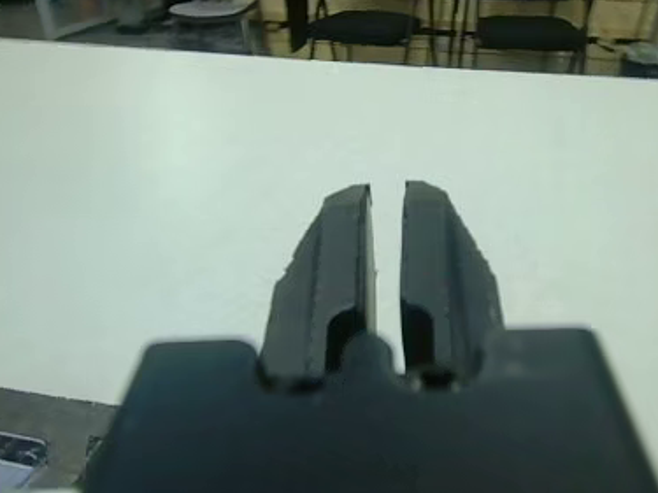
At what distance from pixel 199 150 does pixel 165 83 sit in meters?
0.192

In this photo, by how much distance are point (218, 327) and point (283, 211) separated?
107 mm

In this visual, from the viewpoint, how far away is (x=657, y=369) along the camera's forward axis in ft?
0.699

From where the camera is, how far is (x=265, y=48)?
2994mm

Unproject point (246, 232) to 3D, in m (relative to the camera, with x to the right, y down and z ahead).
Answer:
(-0.049, -0.009, 0.322)

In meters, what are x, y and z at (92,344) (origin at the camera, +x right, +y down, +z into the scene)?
(-0.106, 0.044, 0.252)

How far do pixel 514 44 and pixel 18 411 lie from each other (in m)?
2.376

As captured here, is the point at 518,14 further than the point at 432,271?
Yes

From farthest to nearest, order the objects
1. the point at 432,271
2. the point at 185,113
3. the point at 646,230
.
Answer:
the point at 185,113 > the point at 646,230 > the point at 432,271

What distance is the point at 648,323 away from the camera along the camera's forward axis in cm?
23.6

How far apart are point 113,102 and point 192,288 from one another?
32.9cm

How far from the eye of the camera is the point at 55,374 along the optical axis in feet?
0.781

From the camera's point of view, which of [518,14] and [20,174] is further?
[518,14]

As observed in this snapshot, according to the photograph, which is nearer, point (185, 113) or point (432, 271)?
point (432, 271)

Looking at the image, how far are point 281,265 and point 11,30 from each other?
4.749 meters

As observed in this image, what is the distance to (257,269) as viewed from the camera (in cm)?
29.1

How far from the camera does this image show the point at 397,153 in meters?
0.405

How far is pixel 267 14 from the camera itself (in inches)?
113.26

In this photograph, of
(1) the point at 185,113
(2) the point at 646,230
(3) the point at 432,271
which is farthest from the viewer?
(1) the point at 185,113

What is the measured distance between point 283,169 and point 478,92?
24.8 centimetres

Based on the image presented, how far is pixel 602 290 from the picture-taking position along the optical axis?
0.257 meters

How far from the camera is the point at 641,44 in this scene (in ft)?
7.982

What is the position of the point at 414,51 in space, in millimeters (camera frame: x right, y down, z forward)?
(456, -1040, 2694)
